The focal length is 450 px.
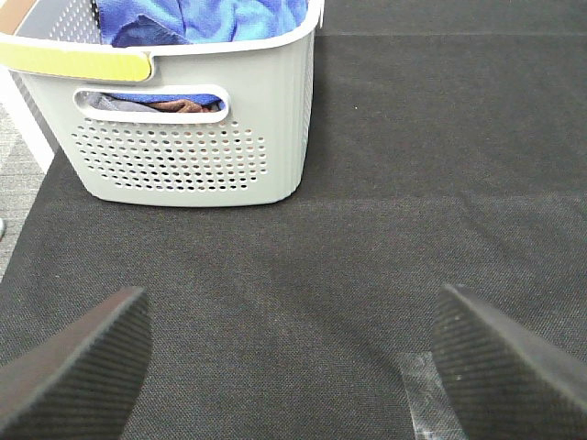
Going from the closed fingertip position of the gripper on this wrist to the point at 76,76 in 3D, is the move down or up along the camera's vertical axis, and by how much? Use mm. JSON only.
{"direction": "up", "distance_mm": 122}

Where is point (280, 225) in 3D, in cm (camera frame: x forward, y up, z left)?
(45.6, -2.5, 1.2)

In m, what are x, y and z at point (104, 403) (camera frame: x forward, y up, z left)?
(0.094, -0.042, 0.038)

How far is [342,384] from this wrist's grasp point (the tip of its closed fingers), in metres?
0.260

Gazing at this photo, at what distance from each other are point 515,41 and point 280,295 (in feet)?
1.760

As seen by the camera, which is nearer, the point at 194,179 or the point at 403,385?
the point at 403,385

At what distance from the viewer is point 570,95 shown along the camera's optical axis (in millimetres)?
587

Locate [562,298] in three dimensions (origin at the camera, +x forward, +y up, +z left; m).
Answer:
(0.399, -0.086, -0.236)

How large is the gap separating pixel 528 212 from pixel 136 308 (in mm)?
450

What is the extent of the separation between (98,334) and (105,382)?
0.011 metres

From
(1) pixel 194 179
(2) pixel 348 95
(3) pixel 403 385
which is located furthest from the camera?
(2) pixel 348 95

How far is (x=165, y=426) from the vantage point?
33.5 cm

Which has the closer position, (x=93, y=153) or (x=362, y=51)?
(x=93, y=153)

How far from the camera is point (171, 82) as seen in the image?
0.339 meters

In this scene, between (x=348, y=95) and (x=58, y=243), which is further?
(x=348, y=95)

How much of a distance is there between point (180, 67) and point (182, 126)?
6.0 centimetres

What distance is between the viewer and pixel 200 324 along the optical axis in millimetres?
388

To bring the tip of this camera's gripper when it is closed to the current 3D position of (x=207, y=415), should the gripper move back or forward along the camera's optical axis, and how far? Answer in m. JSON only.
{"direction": "forward", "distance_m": 0.219}

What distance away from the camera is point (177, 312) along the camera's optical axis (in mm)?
395

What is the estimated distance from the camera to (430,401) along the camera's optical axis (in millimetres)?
343

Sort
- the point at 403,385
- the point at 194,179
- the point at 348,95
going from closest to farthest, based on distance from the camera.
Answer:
the point at 403,385
the point at 194,179
the point at 348,95

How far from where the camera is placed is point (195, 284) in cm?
41.3

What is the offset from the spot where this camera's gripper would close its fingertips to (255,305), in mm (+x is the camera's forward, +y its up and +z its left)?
(278, -61, 32)

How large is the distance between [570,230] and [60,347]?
47.9 cm

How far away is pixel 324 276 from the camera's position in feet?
1.367

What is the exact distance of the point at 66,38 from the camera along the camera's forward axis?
1.536 feet

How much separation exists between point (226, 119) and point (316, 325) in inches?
7.46
